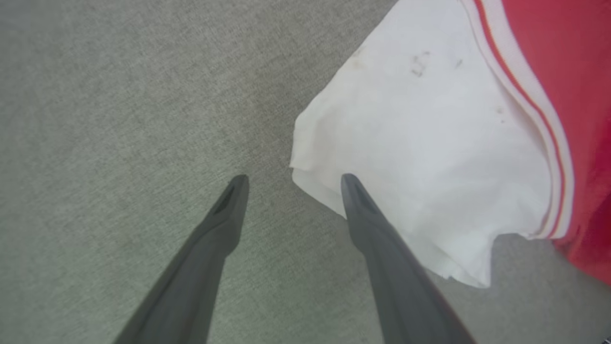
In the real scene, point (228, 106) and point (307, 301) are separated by 108mm, point to point.
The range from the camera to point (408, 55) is 114mm.
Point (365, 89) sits 116mm from the camera.
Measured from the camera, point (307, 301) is 120mm away.
